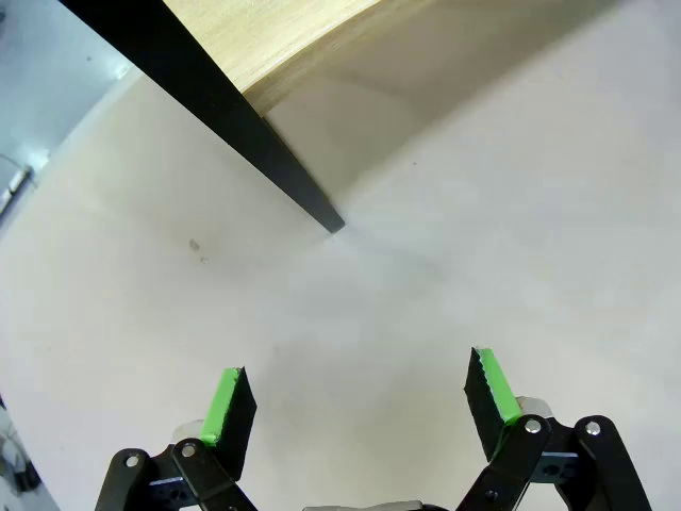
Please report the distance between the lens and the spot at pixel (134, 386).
About 25.2 cm from the camera.

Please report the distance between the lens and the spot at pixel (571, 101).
About 23.0 cm from the camera.

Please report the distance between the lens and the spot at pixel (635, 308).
About 21.1 cm from the camera.

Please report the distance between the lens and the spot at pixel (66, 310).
About 26.5 cm from the camera.

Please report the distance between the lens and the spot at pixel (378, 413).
About 22.9 cm from the camera.

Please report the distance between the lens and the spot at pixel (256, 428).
About 23.8 cm from the camera.

